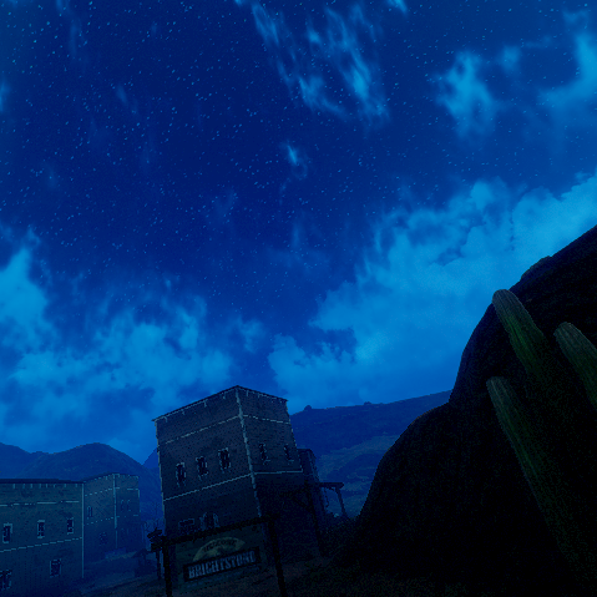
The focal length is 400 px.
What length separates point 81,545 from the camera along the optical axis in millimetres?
43165

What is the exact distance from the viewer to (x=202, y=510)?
26753 millimetres

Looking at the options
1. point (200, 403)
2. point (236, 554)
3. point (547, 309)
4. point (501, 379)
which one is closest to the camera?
point (501, 379)

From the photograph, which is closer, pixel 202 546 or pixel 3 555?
pixel 202 546

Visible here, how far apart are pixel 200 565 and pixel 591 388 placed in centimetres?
994

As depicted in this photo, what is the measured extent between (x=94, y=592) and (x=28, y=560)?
1207 centimetres

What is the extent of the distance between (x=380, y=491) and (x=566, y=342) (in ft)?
31.3

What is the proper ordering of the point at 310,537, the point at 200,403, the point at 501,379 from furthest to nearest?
the point at 200,403 → the point at 310,537 → the point at 501,379

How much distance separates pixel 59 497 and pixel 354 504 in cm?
4676

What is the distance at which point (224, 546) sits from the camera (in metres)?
10.3

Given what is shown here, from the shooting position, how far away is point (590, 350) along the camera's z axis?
4.82m

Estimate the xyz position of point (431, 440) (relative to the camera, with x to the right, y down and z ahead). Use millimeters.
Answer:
(3502, 3841, 10857)

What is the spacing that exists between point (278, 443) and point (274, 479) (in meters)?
3.27

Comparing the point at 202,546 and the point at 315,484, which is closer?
the point at 202,546

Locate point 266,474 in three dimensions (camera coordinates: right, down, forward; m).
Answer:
(-2.42, 12.53, 27.66)

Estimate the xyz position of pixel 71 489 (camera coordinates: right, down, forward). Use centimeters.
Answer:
(-2723, 2290, 4464)

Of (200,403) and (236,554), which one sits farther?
(200,403)

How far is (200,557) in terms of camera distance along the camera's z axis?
33.2 feet

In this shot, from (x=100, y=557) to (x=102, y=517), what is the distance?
510 centimetres

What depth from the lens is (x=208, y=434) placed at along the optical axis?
28.6 meters

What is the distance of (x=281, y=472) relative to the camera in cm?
2961

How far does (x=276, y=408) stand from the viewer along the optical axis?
33.5m

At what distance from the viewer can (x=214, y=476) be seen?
27.2 metres
